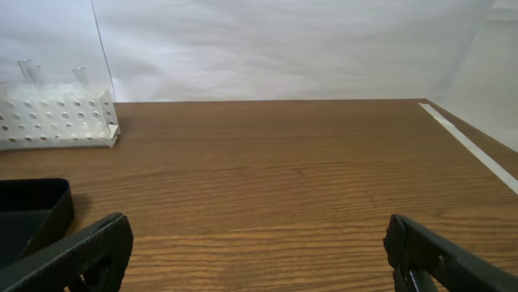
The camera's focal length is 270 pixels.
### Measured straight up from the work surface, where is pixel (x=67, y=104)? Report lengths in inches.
3.2 inches.

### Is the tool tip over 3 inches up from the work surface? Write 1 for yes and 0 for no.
1.

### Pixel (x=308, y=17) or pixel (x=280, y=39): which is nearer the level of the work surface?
Pixel (x=280, y=39).

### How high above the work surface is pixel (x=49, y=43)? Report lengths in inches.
4.9 inches.

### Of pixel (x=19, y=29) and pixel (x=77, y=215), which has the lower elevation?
Pixel (x=77, y=215).

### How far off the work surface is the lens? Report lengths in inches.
9.9 inches.

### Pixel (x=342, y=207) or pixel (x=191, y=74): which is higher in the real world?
Pixel (x=191, y=74).

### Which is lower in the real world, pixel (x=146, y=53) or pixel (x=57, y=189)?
Pixel (x=57, y=189).

